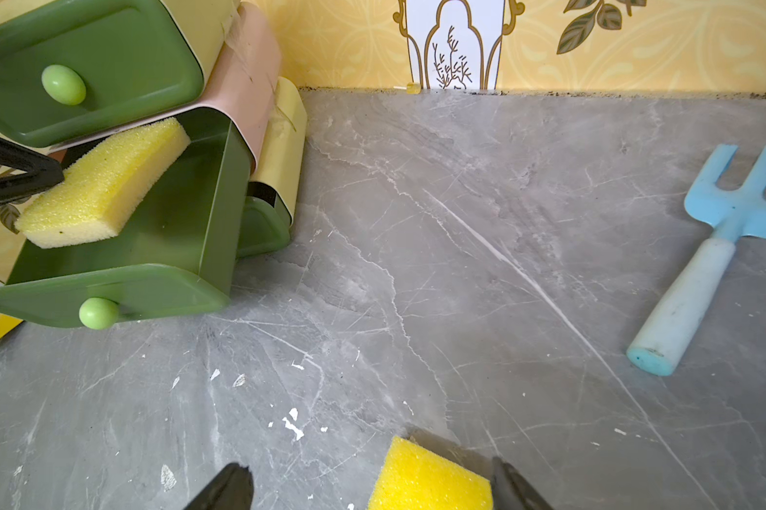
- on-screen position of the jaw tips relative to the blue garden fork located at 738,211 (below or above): below
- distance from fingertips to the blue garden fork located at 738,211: 32.4 cm
